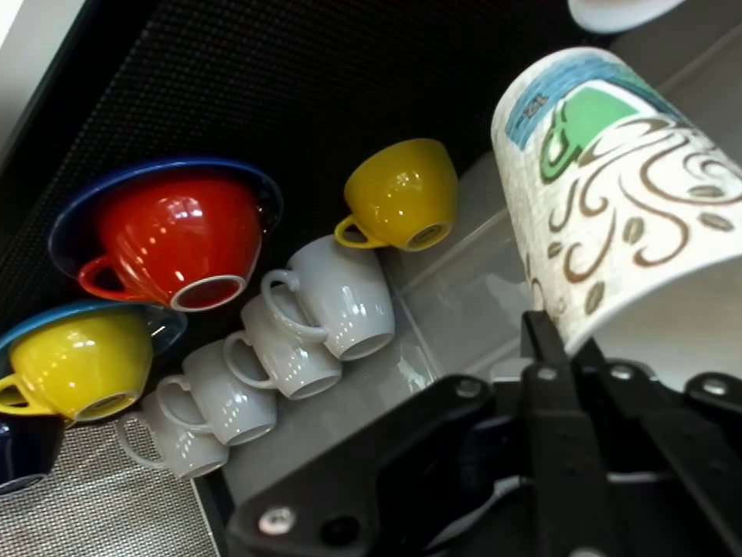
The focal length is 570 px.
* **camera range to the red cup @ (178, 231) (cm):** 32.3
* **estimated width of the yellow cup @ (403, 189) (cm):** 8.9
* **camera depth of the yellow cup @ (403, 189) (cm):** 42.8
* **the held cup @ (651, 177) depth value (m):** 0.152
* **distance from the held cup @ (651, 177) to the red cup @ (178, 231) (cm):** 27.0
